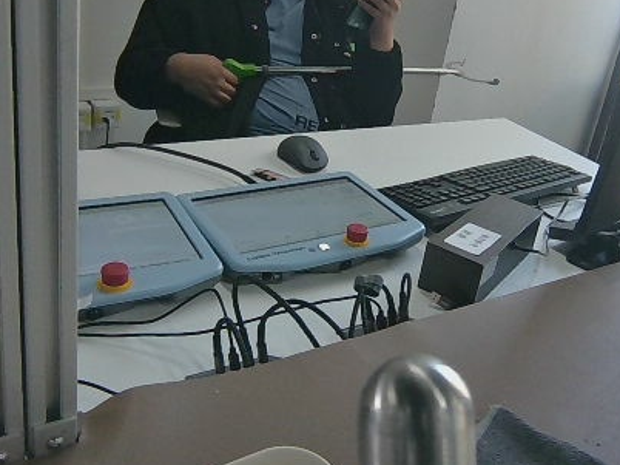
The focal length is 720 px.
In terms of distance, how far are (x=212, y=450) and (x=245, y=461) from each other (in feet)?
0.100

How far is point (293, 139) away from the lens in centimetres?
126.9

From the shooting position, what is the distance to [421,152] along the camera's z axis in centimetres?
137.2

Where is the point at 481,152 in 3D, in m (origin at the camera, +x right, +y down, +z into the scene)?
(0.347, -0.162, 1.421)

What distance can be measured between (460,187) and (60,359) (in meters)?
0.847

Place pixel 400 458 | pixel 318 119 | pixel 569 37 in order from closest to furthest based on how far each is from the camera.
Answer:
pixel 400 458 → pixel 318 119 → pixel 569 37

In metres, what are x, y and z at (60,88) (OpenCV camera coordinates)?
(-0.129, -0.075, 0.381)

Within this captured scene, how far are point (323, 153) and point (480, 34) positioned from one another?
1266mm

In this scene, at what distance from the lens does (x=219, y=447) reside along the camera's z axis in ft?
1.671

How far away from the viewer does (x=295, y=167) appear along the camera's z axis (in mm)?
1235

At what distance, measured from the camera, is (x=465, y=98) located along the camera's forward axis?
2.377 m

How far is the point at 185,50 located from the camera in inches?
64.95

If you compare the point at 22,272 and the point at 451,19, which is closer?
the point at 22,272

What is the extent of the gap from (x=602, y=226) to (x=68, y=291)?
2.160 feet

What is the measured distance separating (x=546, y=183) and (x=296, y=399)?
0.845 m

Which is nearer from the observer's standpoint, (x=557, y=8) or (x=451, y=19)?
(x=451, y=19)

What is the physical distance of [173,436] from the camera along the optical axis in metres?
0.512

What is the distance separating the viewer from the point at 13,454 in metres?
0.471

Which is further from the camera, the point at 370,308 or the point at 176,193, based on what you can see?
the point at 176,193

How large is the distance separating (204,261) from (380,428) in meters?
0.722

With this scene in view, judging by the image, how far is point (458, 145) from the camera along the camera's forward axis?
144.0 centimetres

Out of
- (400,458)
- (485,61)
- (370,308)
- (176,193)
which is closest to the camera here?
(400,458)

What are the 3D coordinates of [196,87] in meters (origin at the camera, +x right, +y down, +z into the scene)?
(-0.250, -0.321, 1.597)
